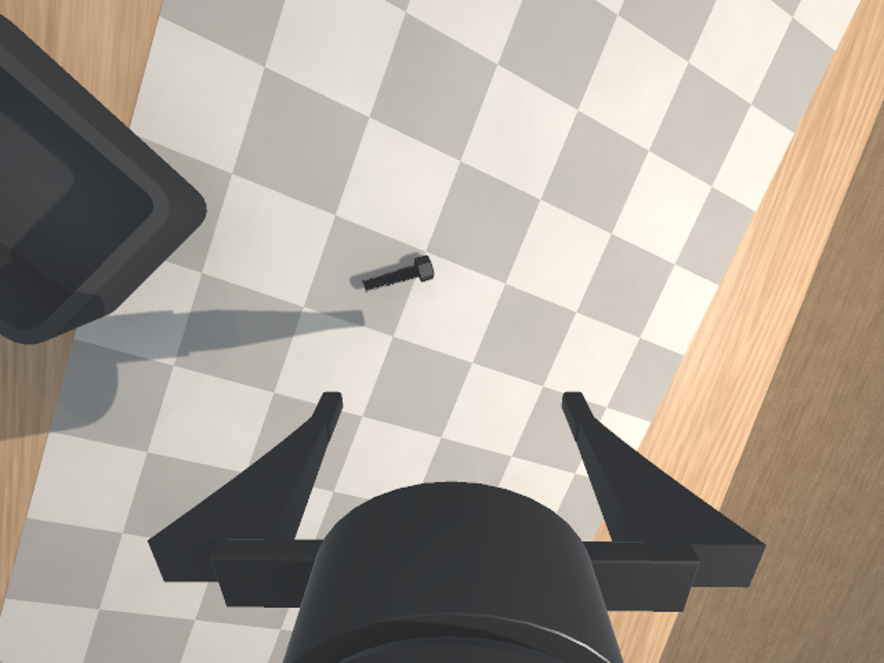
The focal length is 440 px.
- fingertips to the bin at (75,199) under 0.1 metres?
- nope
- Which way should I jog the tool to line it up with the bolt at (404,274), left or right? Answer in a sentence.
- To reach the bolt at (404,274), the hand has to go left.
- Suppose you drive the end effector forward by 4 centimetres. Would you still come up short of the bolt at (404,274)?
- yep
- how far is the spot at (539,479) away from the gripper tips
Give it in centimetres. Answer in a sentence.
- The gap from the gripper tips to the spot at (539,479) is around 16.8 centimetres.
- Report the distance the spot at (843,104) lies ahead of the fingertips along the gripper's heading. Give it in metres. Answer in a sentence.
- Moving straight along its axis, the tool tip reaches the level of the spot at (843,104) after 0.184 metres.
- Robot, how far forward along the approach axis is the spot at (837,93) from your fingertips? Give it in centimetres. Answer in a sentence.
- Along the tool axis, the spot at (837,93) sits beyond the tool tip by 18.4 centimetres.
